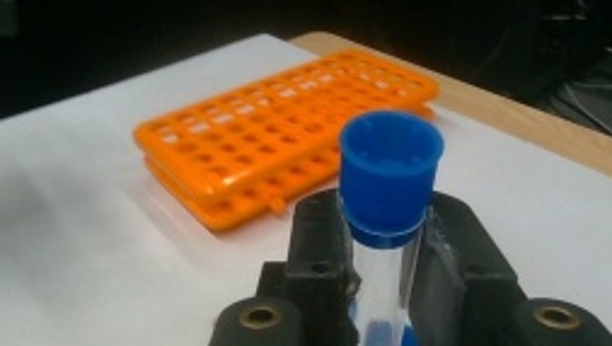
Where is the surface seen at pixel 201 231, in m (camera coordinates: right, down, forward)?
(-0.078, 0.044, 0.397)

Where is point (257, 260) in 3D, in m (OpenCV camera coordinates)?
(-0.033, 0.061, 0.366)

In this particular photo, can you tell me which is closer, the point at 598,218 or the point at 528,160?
the point at 598,218

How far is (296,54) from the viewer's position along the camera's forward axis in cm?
66.1

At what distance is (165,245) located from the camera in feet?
1.264

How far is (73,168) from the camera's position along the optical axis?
1.579ft

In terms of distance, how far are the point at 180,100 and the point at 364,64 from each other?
205mm

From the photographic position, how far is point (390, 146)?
7.3 centimetres

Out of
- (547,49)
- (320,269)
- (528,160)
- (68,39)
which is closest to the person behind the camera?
(320,269)

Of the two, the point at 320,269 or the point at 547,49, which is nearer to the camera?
the point at 320,269

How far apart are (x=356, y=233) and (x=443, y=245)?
0.013 m

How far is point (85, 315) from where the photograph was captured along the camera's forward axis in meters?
0.333

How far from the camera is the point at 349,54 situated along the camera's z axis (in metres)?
0.533

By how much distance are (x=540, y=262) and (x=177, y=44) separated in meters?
1.149

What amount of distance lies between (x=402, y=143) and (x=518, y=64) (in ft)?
5.635

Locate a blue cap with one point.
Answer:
(390,182)

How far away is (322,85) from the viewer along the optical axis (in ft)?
1.565

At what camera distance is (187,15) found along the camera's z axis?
132.1 cm
